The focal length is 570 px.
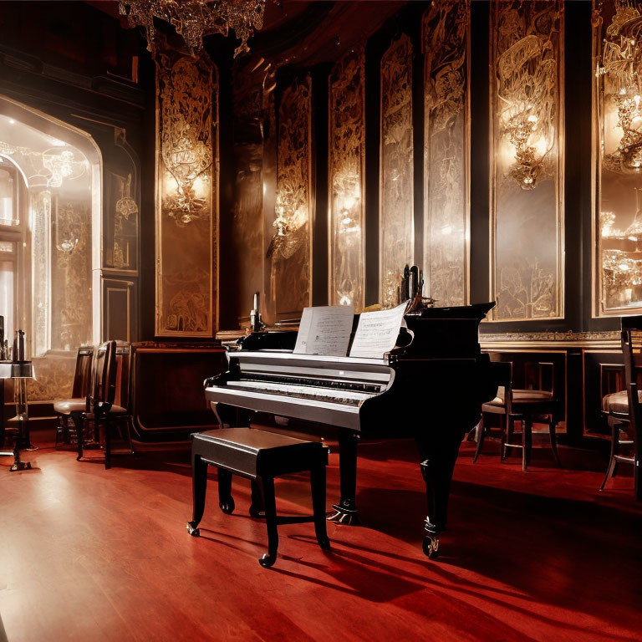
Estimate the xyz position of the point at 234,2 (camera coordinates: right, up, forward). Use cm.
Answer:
(-74, 272, 491)

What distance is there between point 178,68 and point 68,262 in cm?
300

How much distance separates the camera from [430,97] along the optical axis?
629 centimetres

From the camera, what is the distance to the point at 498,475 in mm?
4445

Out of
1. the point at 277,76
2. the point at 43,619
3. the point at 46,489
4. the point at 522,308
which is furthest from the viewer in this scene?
the point at 277,76

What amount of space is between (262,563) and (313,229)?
18.1 feet

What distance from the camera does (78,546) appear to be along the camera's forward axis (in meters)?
2.88

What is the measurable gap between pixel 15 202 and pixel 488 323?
6.37 meters

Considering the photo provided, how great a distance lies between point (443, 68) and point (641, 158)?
2476 mm

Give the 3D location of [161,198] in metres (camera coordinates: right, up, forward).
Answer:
(-1.89, 1.45, 6.81)

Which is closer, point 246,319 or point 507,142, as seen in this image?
point 507,142

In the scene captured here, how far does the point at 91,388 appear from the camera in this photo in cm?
541

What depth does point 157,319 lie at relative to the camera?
22.3ft

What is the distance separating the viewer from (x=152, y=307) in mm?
6801

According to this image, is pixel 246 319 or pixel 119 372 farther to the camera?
pixel 246 319

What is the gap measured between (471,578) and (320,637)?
2.63 feet

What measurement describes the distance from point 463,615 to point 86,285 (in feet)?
23.7

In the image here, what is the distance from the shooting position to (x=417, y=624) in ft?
6.68

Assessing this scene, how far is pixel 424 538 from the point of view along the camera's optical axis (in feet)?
9.06

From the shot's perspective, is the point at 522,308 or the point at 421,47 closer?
the point at 522,308

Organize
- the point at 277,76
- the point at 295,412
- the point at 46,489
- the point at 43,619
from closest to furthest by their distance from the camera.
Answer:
the point at 43,619 < the point at 295,412 < the point at 46,489 < the point at 277,76

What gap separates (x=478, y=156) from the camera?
230 inches

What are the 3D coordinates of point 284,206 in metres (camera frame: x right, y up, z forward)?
(-0.50, 1.56, 7.84)
